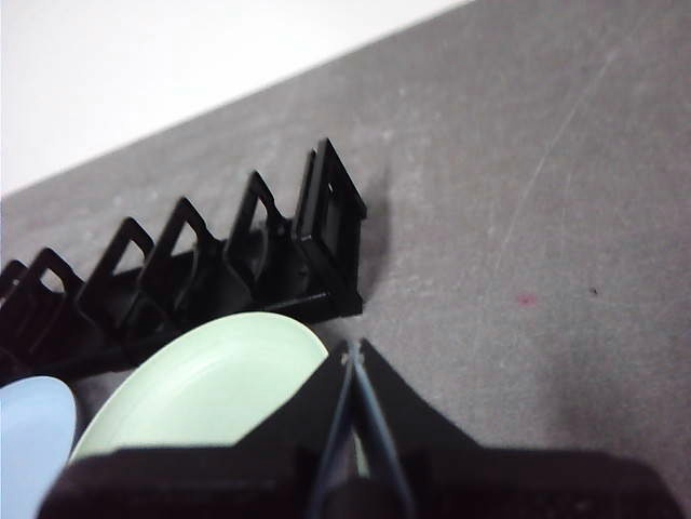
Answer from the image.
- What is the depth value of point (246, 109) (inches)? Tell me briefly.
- From where the picture was taken, point (246, 109) is about 28.6 in away.
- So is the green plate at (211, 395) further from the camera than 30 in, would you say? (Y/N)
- N
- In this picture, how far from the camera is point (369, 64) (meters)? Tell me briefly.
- Measured from the camera, point (369, 64) is 0.649 m away.
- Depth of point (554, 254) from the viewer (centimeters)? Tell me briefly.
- The distance from the camera to point (554, 254) is 30.9 cm.
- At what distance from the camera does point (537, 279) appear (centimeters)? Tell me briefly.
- The camera sees point (537, 279) at a depth of 30.2 cm.
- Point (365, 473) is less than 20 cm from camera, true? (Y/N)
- Y
